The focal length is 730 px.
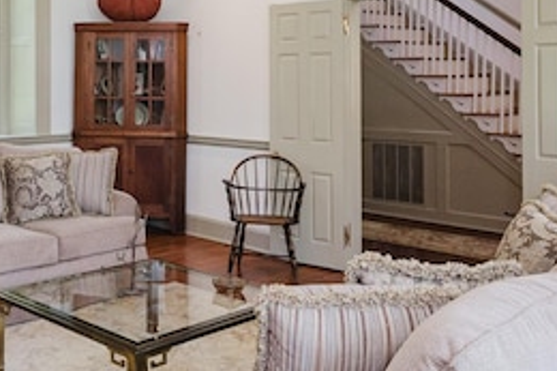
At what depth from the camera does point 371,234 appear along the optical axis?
7081mm

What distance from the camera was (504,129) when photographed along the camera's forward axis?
7.19 m

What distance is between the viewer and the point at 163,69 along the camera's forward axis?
21.0ft

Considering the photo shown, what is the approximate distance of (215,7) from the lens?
6194 mm

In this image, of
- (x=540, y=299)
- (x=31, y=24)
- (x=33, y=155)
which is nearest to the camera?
(x=540, y=299)

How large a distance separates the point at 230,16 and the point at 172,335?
382cm

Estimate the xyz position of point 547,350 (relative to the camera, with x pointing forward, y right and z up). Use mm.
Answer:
(1572, 489, -298)

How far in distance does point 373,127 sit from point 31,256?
15.2 ft

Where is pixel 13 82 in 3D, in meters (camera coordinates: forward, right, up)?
(6.21, -2.35, 0.90)

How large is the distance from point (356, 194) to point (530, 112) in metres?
1.37

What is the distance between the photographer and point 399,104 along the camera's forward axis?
7643 mm

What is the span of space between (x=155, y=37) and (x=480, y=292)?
5.13 metres

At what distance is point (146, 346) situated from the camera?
272 cm

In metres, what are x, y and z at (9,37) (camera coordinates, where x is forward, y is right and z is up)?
(6.13, -2.38, 1.30)

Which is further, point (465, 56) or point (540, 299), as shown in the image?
point (465, 56)

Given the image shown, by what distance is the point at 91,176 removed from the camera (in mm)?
4751

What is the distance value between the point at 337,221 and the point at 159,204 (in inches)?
64.6

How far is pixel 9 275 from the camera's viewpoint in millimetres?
3940

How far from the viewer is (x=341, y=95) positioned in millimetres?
5539

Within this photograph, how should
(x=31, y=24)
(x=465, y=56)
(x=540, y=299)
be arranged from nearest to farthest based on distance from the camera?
(x=540, y=299) → (x=31, y=24) → (x=465, y=56)

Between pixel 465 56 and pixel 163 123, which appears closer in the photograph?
pixel 163 123

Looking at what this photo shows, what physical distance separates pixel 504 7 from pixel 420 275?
21.1 feet

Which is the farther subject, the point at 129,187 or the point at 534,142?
the point at 129,187
